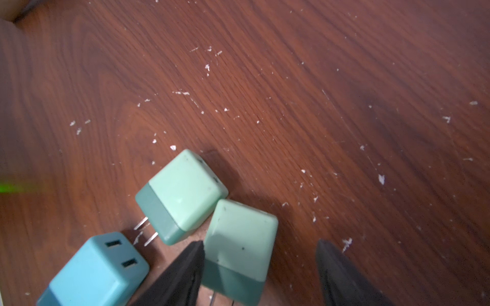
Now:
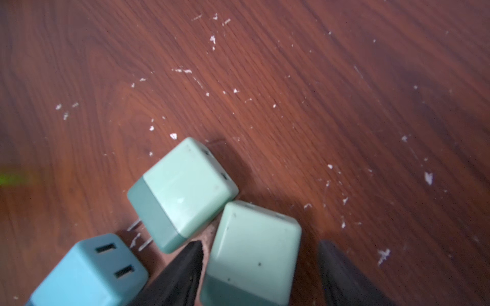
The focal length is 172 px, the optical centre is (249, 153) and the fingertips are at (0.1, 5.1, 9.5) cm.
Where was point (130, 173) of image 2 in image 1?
[134, 179]
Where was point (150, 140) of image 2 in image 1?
[153, 151]
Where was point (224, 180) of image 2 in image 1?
[216, 183]
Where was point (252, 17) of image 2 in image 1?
[240, 49]
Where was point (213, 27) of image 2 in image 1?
[207, 57]
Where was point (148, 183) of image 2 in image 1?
[153, 188]
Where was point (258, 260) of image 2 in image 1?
[242, 245]
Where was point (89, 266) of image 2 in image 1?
[101, 257]
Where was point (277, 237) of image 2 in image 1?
[257, 227]
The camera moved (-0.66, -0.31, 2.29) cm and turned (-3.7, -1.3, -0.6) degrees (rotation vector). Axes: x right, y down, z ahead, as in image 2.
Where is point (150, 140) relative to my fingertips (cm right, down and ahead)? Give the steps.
In image 1: (153, 151)
Lens distortion: small
With the camera's turn undone = (153, 151) rotated by (3.7, 1.3, 0.6) degrees = (158, 139)
Disparity in x = 158 − 150 = 8 px, too small to triangulate
Depth by eye ≈ 12.6 cm
Right of the camera = (x − centre x) × depth / focal length = (150 − 249) × 12.6 / 172 = -7.3 cm
Down from the camera = (y − centre y) × depth / focal length = (140 − 153) × 12.6 / 172 = -1.0 cm
From the fingertips = (right, down, depth) − fingertips = (-7.3, -1.0, 12.6) − (0.1, 5.1, 9.5) = (-7.4, -6.1, 3.1) cm
Between the fingers? no
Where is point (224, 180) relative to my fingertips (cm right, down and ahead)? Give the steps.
In image 1: (216, 183)
Lens distortion: small
With the camera's turn undone = (216, 183) rotated by (3.7, 1.3, 0.6) degrees = (220, 171)
Disparity in y = 171 − 180 = -9 px, too small to triangulate
Depth by eye ≈ 9.1 cm
Right of the camera = (x − centre x) × depth / focal length = (224 − 249) × 9.1 / 172 = -1.3 cm
Down from the camera = (y − centre y) × depth / focal length = (180 − 153) × 9.1 / 172 = 1.4 cm
From the fingertips = (right, down, depth) − fingertips = (-1.3, 1.4, 9.1) − (0.1, 5.1, 9.5) = (-1.4, -3.7, -0.4) cm
Between the fingers? no
